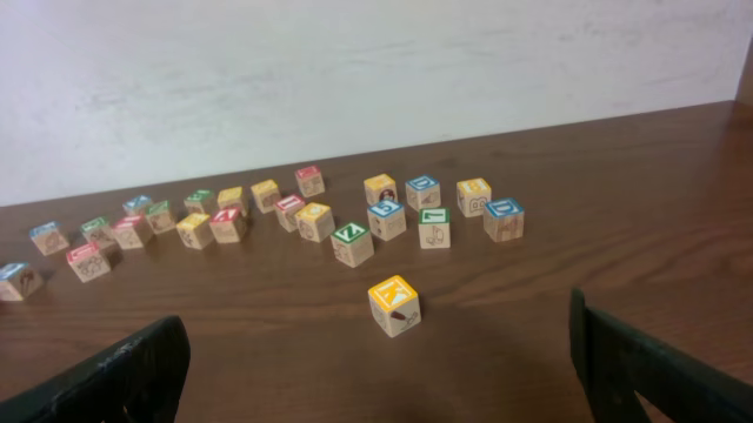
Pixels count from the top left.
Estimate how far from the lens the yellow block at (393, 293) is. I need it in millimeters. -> ~302 mm.
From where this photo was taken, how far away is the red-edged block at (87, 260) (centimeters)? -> ~42.2 cm.
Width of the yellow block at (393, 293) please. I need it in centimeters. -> ~2.9 cm.
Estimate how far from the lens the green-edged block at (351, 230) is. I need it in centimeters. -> ~38.3 cm.
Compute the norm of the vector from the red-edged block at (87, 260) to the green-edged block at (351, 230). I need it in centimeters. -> ~30.1 cm.
